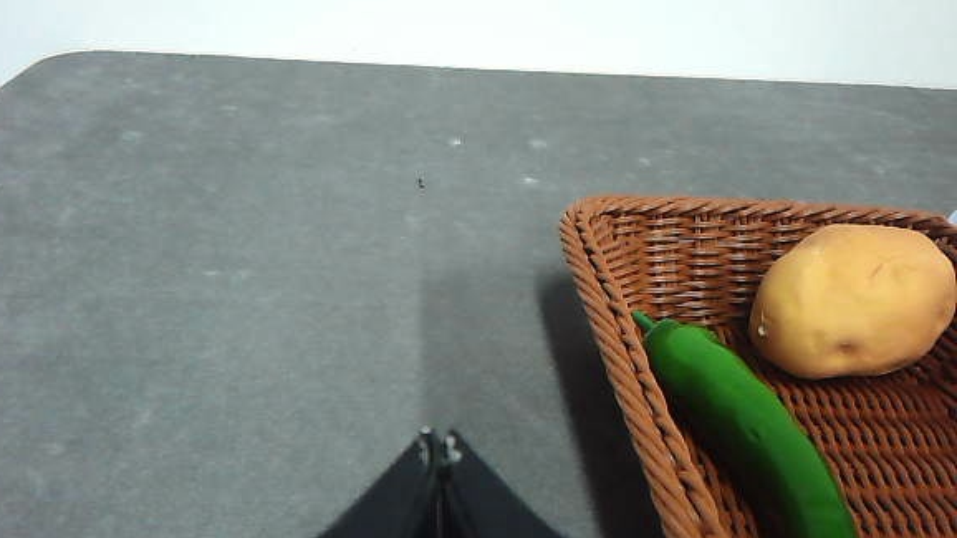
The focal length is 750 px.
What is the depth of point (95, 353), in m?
0.334
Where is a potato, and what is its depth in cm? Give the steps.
Pixel: (853, 302)
Edges: (852, 225), (852, 374)
Apparent span = 374 - 225 = 149 px
Physical span ≈ 6.3 cm
Distance from the camera = focal length · physical span / apparent span = 750 · 6.3 / 149 = 31.7 cm
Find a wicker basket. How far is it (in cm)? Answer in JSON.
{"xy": [626, 336], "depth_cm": 26.5}
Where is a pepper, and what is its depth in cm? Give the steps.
Pixel: (759, 442)
Edges: (728, 471), (799, 425)
Apparent span = √((799 - 728)² + (471 - 425)²) = 85 px
Physical span ≈ 2.9 cm
Distance from the camera = focal length · physical span / apparent span = 750 · 2.9 / 85 = 25.6 cm
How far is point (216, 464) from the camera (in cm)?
28.3
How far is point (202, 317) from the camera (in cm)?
36.2
